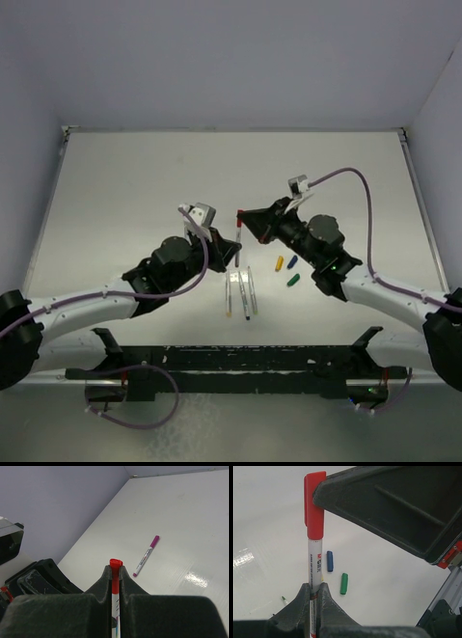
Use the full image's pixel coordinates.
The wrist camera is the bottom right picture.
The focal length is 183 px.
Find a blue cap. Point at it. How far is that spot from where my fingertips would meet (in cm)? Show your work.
Where the fingertips would meet: pixel (315, 586), depth ≈ 14.8 cm
Blue cap: pixel (329, 561), depth ≈ 36.0 cm
Ahead = object depth - fingertip depth = 36.0 - 14.8 = 21.2 cm
Right of the fingertips ≈ 1.6 cm
Down from the fingertips ≈ -1.6 cm
Total distance = √(ahead² + right² + down²) = √(21.2² + 1.6² + (-1.6)²) = 21.3 cm
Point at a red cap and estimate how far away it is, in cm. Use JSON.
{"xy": [314, 512], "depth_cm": 11.5}
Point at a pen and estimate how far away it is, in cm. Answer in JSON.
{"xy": [314, 562], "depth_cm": 12.8}
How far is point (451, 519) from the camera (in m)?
0.106
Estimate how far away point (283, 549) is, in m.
0.330
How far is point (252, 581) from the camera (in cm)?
28.2
